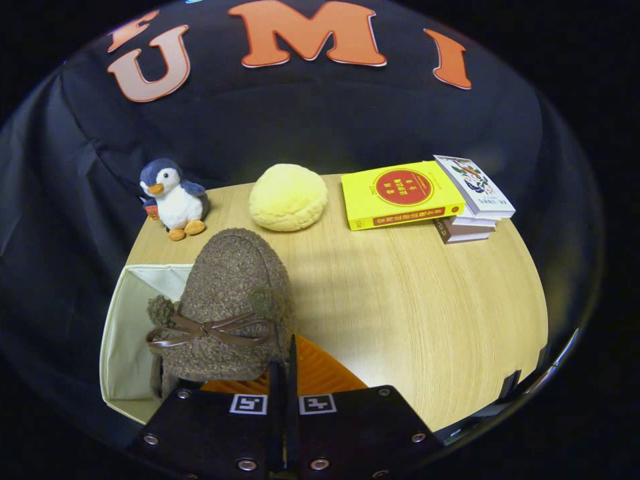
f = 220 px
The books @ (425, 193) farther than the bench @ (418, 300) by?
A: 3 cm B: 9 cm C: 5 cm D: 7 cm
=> D
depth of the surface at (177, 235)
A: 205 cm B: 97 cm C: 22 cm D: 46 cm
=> D
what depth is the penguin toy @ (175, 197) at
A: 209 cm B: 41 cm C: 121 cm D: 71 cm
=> B
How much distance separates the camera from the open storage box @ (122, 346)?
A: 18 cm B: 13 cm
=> A
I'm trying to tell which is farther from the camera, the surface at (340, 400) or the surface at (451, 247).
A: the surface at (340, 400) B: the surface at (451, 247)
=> B
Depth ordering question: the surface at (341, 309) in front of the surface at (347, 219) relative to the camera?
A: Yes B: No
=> A
